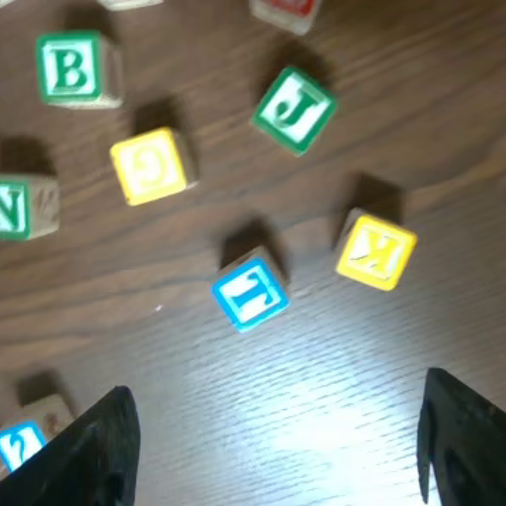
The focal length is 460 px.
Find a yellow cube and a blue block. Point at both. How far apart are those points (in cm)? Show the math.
Yellow cube: at (375, 241), depth ~ 22.1 cm
Blue block: at (250, 295), depth ~ 23.0 cm
Gap across the image ~ 6.7 cm
Depth gap = 23.0 - 22.1 = 0.9 cm
Straight-line distance = sqrt(gap across the image**2 + depth gap**2) = sqrt(6.7**2 + 0.9**2) = 6.8 cm
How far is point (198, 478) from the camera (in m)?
0.29
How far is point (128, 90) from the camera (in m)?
0.24
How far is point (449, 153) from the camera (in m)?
0.24
